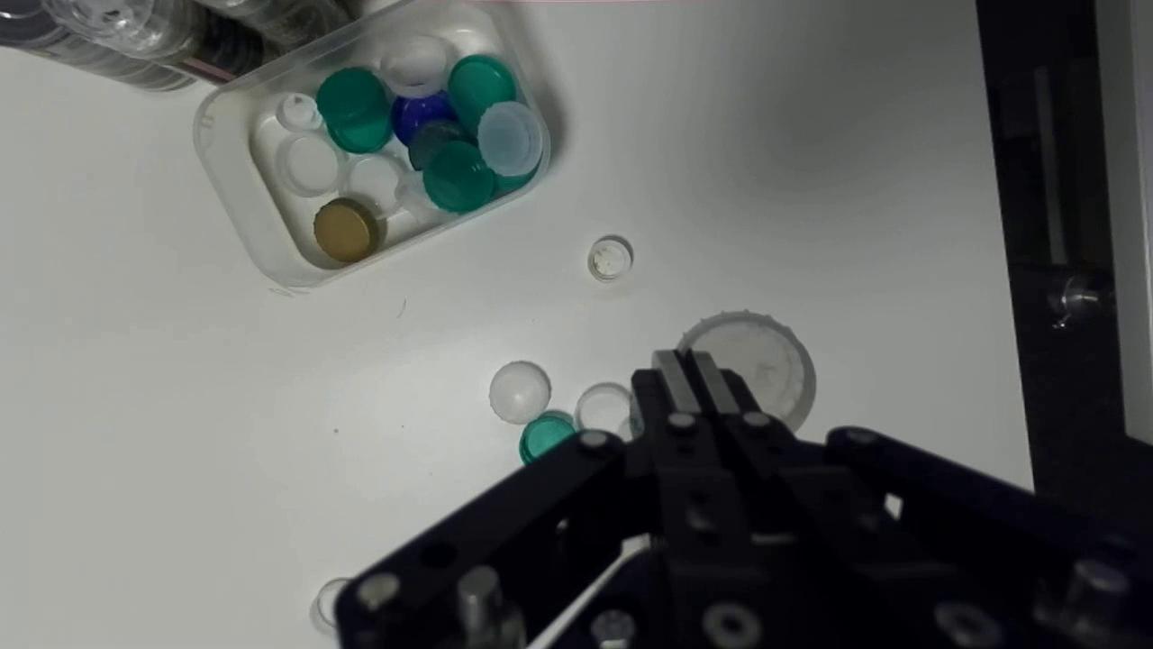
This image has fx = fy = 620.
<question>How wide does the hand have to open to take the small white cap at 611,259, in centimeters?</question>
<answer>~2.9 centimeters</answer>
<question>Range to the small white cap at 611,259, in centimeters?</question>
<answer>~39.7 centimeters</answer>
